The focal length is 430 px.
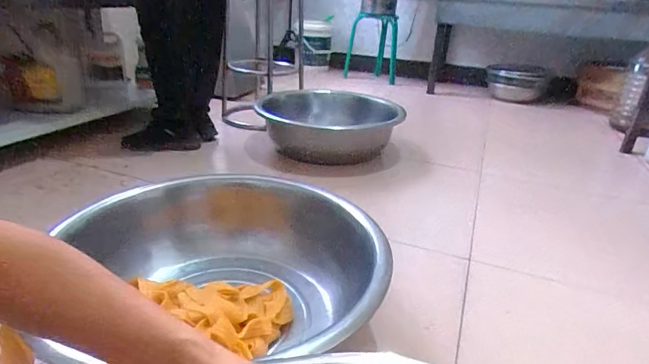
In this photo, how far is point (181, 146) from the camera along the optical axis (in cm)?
151.6

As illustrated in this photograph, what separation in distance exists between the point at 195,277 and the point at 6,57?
1.057 metres

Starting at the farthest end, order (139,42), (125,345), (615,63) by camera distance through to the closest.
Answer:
1. (615,63)
2. (139,42)
3. (125,345)

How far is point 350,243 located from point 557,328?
45.5cm

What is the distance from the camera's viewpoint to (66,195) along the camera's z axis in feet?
3.943

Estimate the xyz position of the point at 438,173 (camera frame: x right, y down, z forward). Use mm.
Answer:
(378, -30, 1417)

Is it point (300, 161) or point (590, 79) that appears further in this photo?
point (590, 79)

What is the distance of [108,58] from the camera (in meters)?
1.772

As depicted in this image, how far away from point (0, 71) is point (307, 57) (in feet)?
5.828

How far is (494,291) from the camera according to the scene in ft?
3.024

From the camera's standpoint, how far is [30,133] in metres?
1.422

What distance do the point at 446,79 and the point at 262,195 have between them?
2096 millimetres

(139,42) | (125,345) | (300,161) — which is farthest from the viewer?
(139,42)

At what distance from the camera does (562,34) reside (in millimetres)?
2320

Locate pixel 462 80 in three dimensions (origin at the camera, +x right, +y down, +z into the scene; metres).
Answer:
(0.858, -0.632, 2.654)

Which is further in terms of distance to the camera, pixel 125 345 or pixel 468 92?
pixel 468 92

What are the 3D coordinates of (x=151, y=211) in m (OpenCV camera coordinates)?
(-0.347, 0.059, 0.855)

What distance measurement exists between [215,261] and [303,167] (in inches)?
24.86

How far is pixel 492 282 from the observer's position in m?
0.943

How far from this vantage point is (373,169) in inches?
58.28

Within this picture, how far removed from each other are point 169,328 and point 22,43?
1.506 meters

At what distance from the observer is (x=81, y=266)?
318 millimetres

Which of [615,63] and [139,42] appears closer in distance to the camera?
[139,42]
